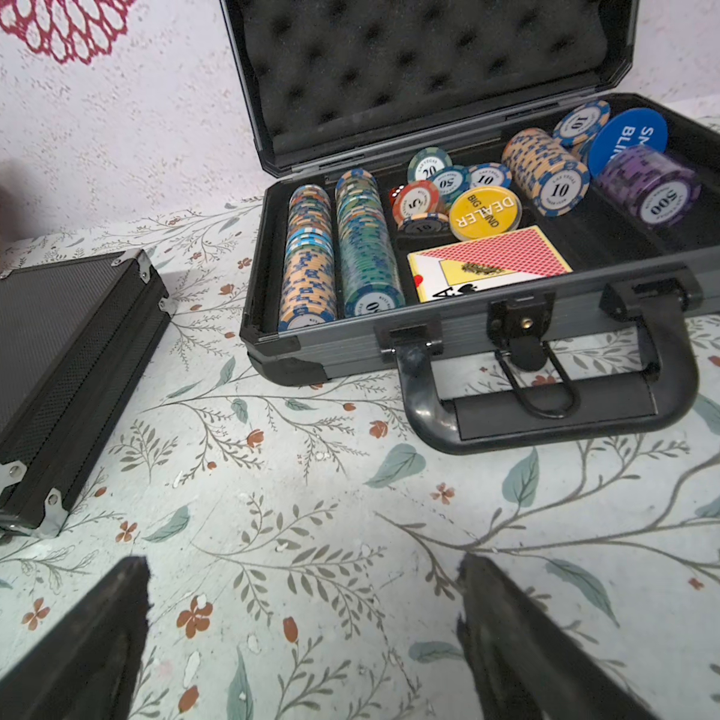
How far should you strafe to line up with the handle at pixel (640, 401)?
Right by 0.157 m.
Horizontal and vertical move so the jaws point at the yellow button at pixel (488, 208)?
Right by 0.137 m / up by 0.043 m.
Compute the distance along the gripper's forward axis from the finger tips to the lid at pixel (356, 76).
~0.370 m.
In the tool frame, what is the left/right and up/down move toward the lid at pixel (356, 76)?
Right by 0.043 m / up by 0.134 m.
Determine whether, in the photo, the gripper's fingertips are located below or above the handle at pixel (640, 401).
Below.
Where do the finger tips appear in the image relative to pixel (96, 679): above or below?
Above.
